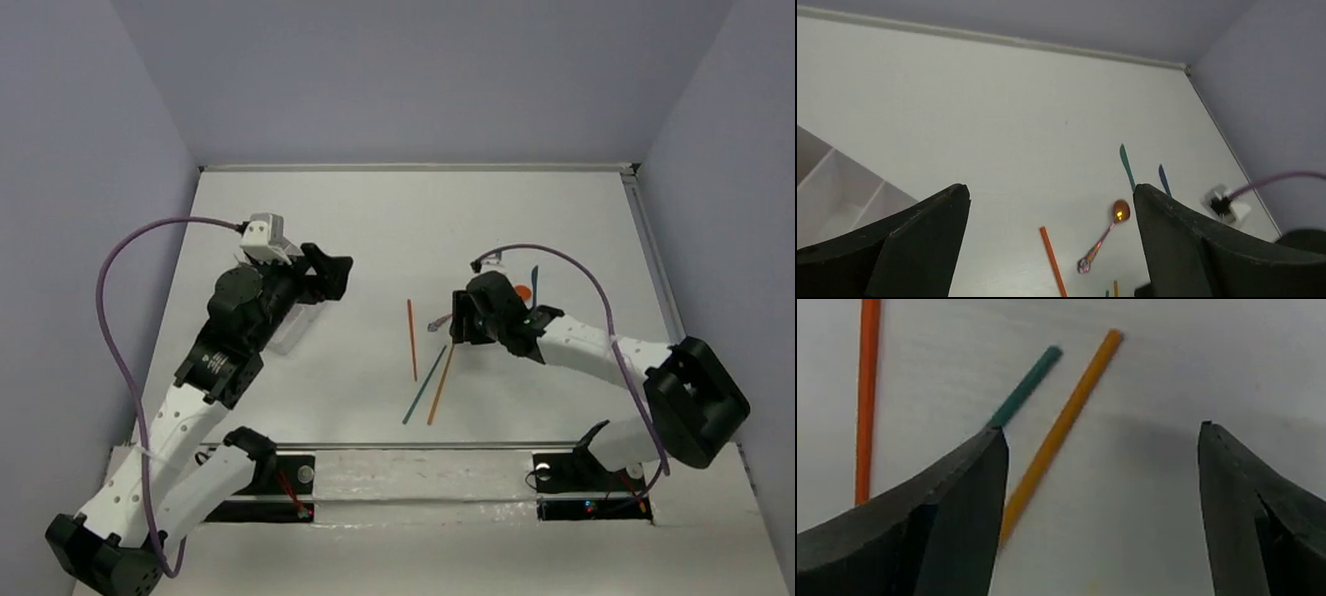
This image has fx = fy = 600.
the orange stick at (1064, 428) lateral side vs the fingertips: left
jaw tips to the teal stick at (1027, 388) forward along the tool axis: 1.7 inches
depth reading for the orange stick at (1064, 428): 8.0 inches
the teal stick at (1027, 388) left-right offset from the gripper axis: 1.0 inches left
